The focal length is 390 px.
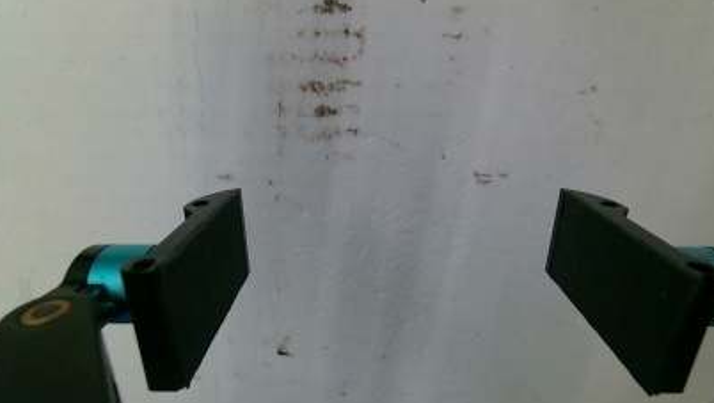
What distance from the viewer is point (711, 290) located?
6.1 centimetres

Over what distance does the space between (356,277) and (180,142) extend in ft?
0.366

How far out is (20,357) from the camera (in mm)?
54

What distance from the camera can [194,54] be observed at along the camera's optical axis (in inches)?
7.14

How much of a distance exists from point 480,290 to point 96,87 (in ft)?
0.710

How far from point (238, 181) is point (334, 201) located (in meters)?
0.049

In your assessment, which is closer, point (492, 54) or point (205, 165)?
point (492, 54)

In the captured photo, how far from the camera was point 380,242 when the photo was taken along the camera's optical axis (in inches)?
7.69

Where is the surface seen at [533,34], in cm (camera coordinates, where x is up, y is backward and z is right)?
(7.2, -16.4, 7.6)

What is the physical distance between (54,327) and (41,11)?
194 mm

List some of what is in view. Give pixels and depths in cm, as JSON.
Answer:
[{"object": "smudges", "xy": [327, 86], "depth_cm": 17.9}]

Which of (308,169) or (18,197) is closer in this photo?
(308,169)

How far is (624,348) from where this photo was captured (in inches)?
3.01

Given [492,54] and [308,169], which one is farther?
[308,169]

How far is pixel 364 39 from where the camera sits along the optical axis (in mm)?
172

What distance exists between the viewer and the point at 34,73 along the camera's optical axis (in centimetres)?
19.2

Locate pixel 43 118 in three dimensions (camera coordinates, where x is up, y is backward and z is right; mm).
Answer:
(42, -197, -159)

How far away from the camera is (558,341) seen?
199 mm
